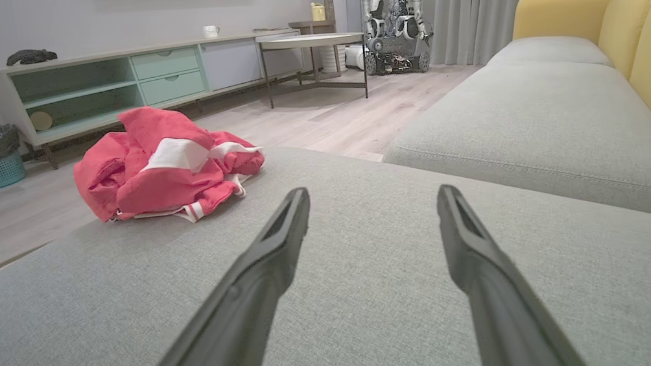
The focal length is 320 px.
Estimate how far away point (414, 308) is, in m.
0.247
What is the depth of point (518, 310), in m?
0.064
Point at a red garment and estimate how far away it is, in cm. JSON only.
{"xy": [165, 169], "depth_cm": 36.4}
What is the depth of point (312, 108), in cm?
230.9
